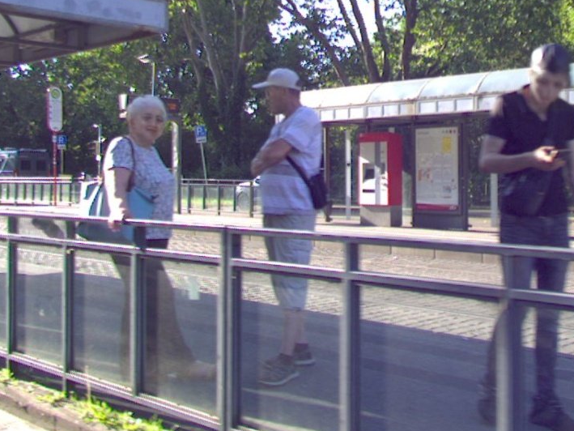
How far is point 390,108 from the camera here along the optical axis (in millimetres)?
15752

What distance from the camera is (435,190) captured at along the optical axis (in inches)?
1231

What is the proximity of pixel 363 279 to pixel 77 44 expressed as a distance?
5495 mm

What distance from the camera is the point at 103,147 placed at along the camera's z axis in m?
4.52

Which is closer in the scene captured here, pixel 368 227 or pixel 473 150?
pixel 473 150

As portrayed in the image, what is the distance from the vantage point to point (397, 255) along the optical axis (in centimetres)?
1431

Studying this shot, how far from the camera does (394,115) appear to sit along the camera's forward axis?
51.4 feet

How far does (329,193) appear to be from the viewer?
4.84 metres

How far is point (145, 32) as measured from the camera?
694 cm

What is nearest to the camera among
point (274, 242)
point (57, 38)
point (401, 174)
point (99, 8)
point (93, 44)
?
point (274, 242)

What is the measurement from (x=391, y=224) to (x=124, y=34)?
10.9 m

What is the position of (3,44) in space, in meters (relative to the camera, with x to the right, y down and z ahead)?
(-3.07, -1.83, 9.19)

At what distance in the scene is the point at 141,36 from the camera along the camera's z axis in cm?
695

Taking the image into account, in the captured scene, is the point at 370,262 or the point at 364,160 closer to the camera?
the point at 370,262

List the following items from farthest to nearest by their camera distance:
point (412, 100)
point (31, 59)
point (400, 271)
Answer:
point (412, 100) > point (400, 271) > point (31, 59)

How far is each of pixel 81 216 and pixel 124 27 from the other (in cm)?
314

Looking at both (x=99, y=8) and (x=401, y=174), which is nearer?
(x=99, y=8)

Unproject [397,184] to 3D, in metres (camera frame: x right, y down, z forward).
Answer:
(2.40, -0.66, 17.40)

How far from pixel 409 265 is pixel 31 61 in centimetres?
694

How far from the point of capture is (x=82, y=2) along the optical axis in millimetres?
6216

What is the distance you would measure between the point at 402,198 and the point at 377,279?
20.4 ft

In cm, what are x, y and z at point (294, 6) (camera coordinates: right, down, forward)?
(33, -797, 3134)

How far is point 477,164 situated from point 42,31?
19.5 ft
